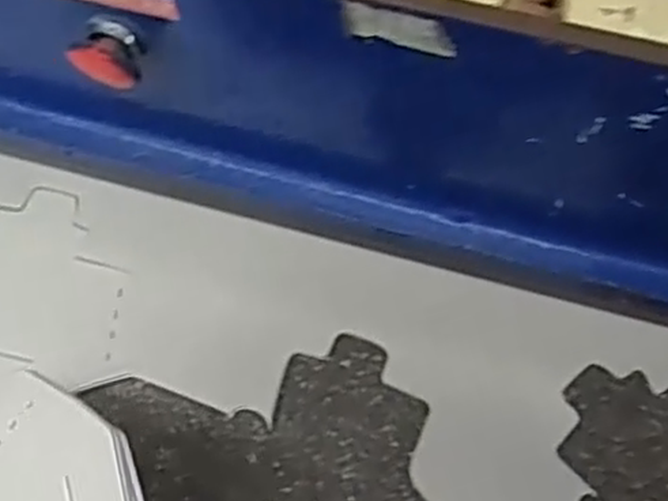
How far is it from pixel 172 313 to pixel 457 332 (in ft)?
0.688

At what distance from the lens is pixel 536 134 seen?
0.436 meters

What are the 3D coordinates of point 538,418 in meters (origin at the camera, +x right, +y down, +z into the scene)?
(0.140, 0.113, 0.590)

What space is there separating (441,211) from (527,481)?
191 mm

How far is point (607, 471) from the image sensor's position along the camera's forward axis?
59.1 centimetres

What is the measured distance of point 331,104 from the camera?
0.487m

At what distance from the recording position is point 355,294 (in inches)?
25.40

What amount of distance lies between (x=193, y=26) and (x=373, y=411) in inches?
11.62

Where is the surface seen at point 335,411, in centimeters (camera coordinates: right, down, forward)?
(0.2, 11.2, 61.3)

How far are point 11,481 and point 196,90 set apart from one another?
0.239 meters

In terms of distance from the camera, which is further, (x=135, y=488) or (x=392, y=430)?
(x=392, y=430)

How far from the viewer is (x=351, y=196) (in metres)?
0.552

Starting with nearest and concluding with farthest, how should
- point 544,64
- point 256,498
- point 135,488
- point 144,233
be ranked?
point 544,64
point 135,488
point 256,498
point 144,233

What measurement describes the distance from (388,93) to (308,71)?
4.8 centimetres

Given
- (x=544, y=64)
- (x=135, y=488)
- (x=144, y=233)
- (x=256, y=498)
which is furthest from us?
(x=144, y=233)

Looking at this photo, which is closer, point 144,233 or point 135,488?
point 135,488

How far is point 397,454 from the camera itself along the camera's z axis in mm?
600

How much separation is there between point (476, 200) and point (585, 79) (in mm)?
154

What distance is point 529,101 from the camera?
1.350 ft

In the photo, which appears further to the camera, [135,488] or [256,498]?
[256,498]

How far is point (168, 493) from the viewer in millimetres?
598

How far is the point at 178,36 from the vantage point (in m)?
0.472

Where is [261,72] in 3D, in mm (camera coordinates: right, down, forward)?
(-41, -102, 486)
